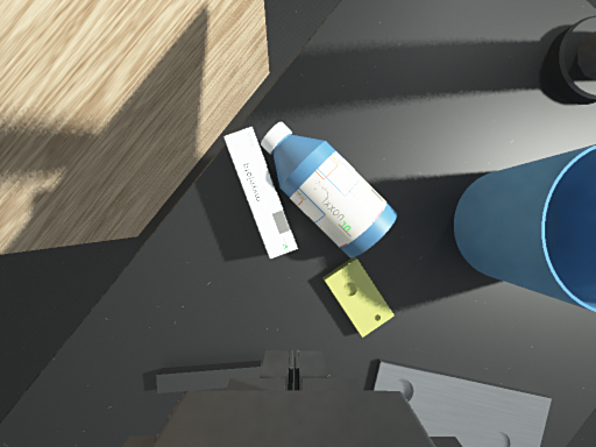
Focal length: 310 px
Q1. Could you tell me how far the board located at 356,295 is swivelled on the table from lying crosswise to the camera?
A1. 57°.

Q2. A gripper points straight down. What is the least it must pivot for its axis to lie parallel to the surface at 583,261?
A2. 2°.

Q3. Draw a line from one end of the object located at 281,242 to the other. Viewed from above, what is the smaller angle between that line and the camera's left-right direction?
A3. 70°.

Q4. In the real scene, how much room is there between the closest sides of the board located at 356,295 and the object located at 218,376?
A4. 4.2 inches.

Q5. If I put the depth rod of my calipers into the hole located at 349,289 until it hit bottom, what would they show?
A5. 0.2 inches.

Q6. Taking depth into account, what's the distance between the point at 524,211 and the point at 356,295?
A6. 6.6 inches.

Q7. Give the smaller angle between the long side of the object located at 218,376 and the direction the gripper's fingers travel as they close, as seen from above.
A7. 3°.

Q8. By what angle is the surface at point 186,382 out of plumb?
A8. 90°.

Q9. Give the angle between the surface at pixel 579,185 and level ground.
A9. 88°.

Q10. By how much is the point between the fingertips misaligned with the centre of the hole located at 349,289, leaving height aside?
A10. 2.6 inches.

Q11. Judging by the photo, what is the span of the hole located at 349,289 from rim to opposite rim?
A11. 0.6 inches.

